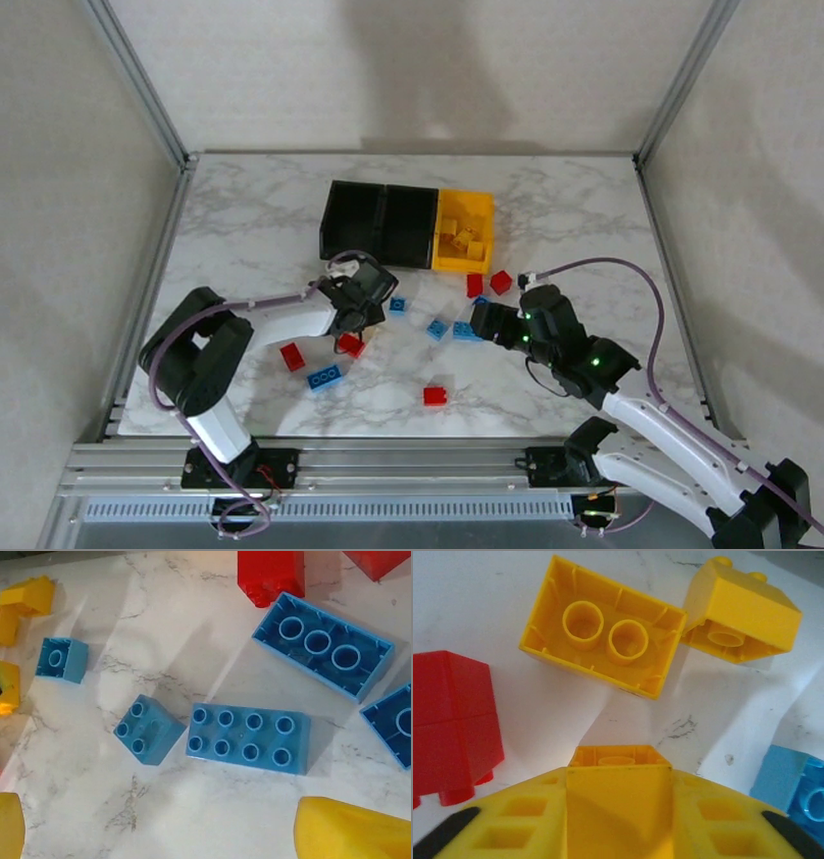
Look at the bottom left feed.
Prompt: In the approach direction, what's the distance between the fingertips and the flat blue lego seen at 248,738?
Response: 10.9 cm.

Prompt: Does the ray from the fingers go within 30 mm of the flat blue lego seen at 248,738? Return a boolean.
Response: False

